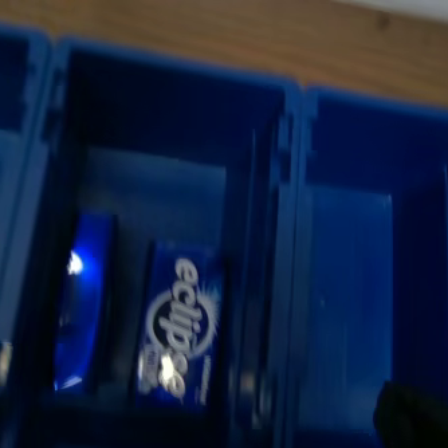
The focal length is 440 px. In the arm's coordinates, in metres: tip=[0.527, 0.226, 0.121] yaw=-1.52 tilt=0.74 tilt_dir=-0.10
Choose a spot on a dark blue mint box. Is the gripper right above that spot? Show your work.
Dark blue mint box: at (180, 327)
Spot straight below the gripper: (145, 363)
Gap right in the image ~ 0.016 m
Gap up in the image ~ 0.016 m
Image right, in the arm's axes = (cos(yaw), sin(yaw)) = (cos(-1.52), sin(-1.52)) = (0.051, -0.999)
Image up, in the arm's axes = (-sin(yaw), cos(yaw)) = (0.999, 0.051)
Move = gap right * image right + gap up * image up = 0.016 * (0.051, -0.999) + 0.016 * (0.999, 0.051) = (0.017, -0.015) m
New position = tip + move = (0.527, 0.226) + (0.017, -0.015) = (0.544, 0.211) m
Length of the move = sqrt(0.017**2 + (-0.015)**2) = 0.023 m
Lined up (within 0.02 m)? 0.023 >= 0.02, so no
